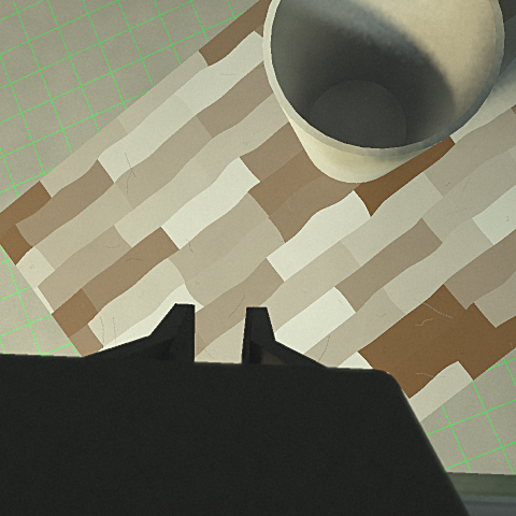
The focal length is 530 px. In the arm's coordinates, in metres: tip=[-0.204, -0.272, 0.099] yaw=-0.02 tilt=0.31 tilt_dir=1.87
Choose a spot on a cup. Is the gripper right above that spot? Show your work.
Cup: pixel (380, 75)
Going straight down, the gripper lands at: (266, 315)
Offset right in the picture ~ 0.058 m
Offset up in the picture ~ 0.134 m
Picture right, in the arm's axes = (cos(yaw), sin(yaw)) = (cos(-0.02), sin(-0.02)) = (1.000, -0.020)
Picture up, in the arm's axes = (-sin(yaw), cos(yaw)) = (0.020, 1.000)
Move = offset right * picture right + offset up * picture up = 0.058 * (1.000, -0.020) + 0.134 * (0.020, 1.000) = (0.061, 0.133) m
New position = tip + move = (-0.204, -0.272) + (0.061, 0.133) = (-0.143, -0.139) m
Length of the move = sqrt(0.061**2 + 0.133**2) = 0.146 m
Lined up (within 0.02 m)? 0.146 >= 0.02, so no
